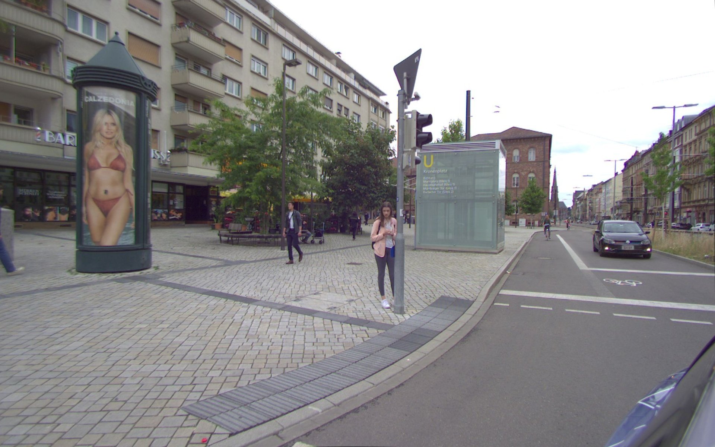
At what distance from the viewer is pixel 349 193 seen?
2480 cm

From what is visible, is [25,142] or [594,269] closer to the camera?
[594,269]

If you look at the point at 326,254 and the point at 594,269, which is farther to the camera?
the point at 326,254

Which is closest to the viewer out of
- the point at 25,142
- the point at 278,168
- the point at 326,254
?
the point at 326,254

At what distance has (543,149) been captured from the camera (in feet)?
227

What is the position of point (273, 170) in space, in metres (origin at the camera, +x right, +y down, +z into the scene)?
(-3.11, -1.84, 14.52)

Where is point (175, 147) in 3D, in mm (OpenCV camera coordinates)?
(-12053, -4687, 25186)

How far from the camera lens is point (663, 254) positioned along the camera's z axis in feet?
49.5

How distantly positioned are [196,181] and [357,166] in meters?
12.4

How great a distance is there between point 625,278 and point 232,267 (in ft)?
33.0

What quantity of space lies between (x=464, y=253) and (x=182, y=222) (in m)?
20.7

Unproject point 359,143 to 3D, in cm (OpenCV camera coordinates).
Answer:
(42, -449, 2275)

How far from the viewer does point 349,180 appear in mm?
23854

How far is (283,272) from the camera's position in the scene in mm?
9202

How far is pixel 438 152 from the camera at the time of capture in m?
15.6

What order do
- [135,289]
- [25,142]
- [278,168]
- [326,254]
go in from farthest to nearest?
[25,142] → [278,168] → [326,254] → [135,289]

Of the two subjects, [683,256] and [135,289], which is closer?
[135,289]

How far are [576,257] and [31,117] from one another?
2773 cm

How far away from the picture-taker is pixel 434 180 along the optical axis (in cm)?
1571

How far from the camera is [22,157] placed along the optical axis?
55.5 feet

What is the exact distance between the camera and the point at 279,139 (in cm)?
1547

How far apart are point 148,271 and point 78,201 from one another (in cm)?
209

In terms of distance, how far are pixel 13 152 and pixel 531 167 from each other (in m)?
73.0
